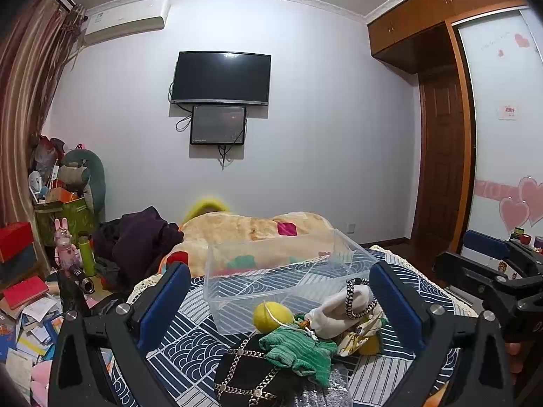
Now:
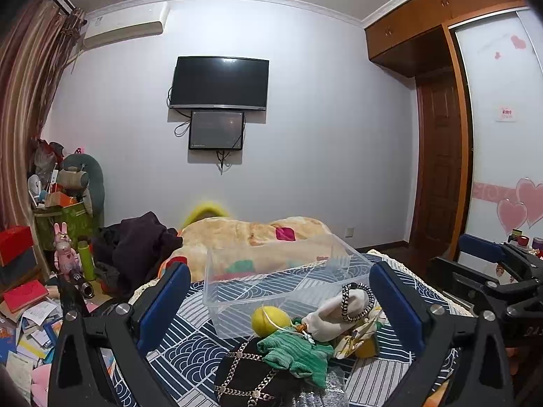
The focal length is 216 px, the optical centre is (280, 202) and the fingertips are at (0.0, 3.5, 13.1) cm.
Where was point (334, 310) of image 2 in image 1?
[338, 306]
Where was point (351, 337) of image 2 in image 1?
[355, 334]
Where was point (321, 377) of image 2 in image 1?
[324, 375]
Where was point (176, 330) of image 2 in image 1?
[176, 326]
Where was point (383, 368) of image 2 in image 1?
[387, 366]
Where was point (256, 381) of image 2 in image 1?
[258, 380]
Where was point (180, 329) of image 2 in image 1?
[180, 325]
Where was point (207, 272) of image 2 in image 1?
[207, 267]
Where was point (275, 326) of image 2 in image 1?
[278, 322]
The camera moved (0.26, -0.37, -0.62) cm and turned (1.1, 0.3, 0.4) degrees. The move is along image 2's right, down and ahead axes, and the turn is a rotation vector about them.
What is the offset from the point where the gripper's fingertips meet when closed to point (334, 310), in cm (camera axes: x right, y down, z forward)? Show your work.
In image 1: (338, 306)
Lens distortion: too large to triangulate
Depth ~ 20.6 cm
Right of the camera ~ 5.8 cm
Down from the camera ~ 11.6 cm
Offset = (right, down, depth) - fingertips = (5.8, 11.6, 20.6) - (0.0, 3.5, 13.1) = (5.8, 8.1, 7.5) cm
Between the fingers? no
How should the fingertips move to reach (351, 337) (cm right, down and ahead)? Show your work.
In image 1: (355, 334)
Lens distortion: too large to triangulate
Depth ~ 19.4 cm
Right of the camera ~ 7.7 cm
Down from the camera ~ 14.8 cm
Offset = (right, down, depth) - fingertips = (7.7, 14.8, 19.4) - (0.0, 3.5, 13.1) = (7.7, 11.3, 6.3) cm
Between the fingers? no
